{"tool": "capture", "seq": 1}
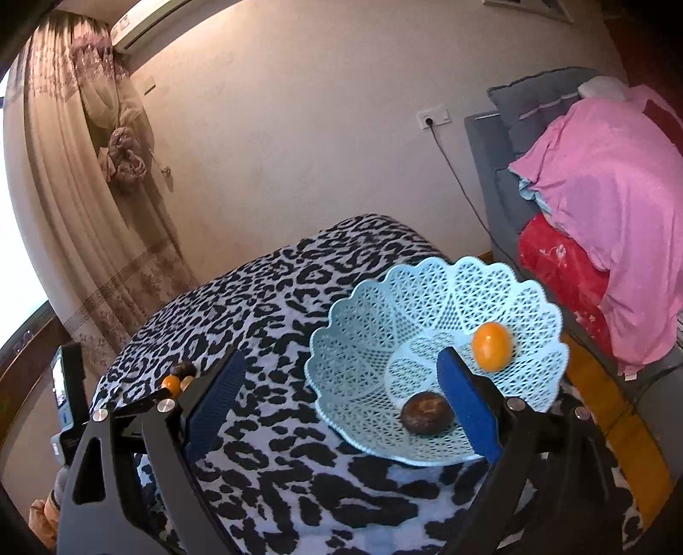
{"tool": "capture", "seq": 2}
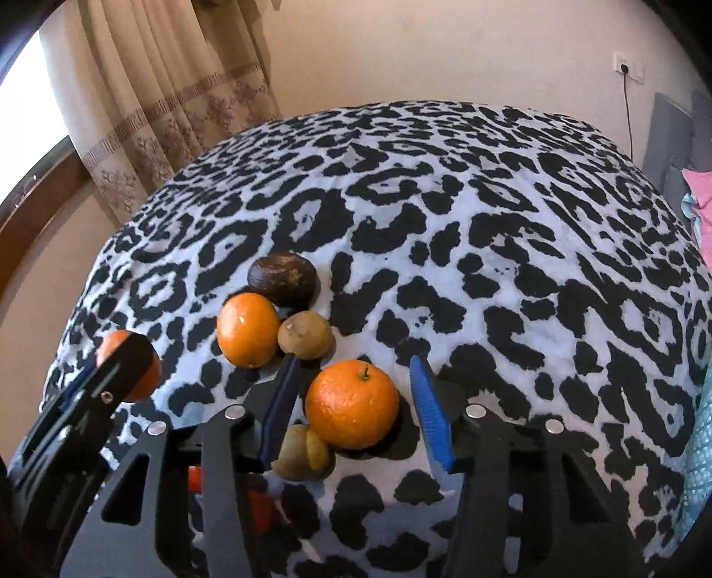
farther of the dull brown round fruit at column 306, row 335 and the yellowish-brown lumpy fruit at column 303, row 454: the dull brown round fruit
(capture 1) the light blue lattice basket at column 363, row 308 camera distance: 28.0 cm
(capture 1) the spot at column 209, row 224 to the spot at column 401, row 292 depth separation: 99.0 cm
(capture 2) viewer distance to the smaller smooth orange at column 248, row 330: 13.2 cm
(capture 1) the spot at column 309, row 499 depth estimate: 15.2 cm
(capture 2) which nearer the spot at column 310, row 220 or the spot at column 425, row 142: the spot at column 310, row 220
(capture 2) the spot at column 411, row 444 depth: 10.9 cm
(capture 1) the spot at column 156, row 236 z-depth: 118.8 cm
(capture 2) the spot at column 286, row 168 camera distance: 27.2 cm
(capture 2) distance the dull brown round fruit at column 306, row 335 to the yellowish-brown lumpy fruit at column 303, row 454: 5.8 cm
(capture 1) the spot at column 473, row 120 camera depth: 101.2 cm
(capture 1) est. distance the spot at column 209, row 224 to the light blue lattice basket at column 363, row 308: 127.4 cm
